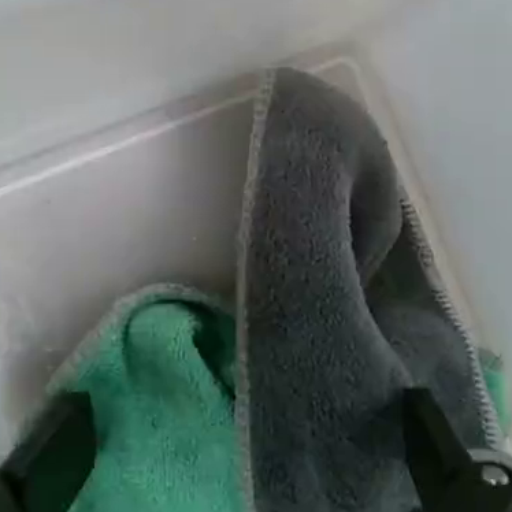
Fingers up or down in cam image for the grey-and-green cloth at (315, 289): up
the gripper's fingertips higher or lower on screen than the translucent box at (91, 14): lower
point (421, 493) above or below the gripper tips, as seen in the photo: below
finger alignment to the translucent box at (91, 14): left: 1 inch / up: 4 inches
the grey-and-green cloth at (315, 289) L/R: right
